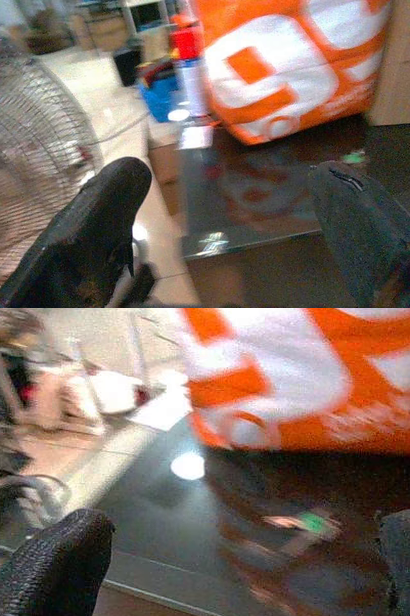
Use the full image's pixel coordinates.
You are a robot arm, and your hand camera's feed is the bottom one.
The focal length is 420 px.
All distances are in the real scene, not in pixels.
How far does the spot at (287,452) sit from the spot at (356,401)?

Approx. 10.6 cm

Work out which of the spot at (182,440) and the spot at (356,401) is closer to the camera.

The spot at (356,401)

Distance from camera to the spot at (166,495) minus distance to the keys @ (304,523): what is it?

Approx. 6.4 cm

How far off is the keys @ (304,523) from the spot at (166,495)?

Approx. 15.1 cm

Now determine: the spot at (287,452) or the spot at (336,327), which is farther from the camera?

The spot at (287,452)

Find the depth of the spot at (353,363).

Approx. 37.4 cm

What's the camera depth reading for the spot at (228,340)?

Approx. 41.4 cm

